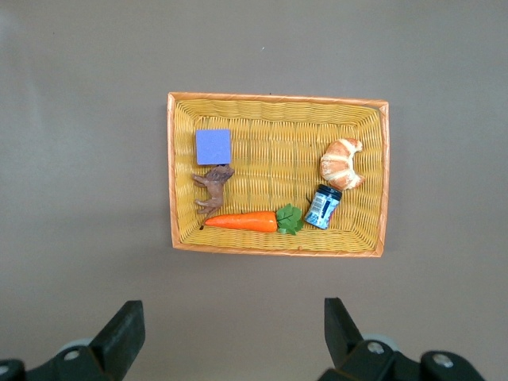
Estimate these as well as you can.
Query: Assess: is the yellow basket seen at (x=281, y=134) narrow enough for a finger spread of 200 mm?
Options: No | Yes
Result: No
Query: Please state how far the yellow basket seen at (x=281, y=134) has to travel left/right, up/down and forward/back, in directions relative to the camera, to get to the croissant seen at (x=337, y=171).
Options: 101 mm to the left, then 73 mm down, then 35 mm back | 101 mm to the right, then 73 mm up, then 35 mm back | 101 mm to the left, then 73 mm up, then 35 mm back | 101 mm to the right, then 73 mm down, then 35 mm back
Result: 101 mm to the right, then 73 mm down, then 35 mm back
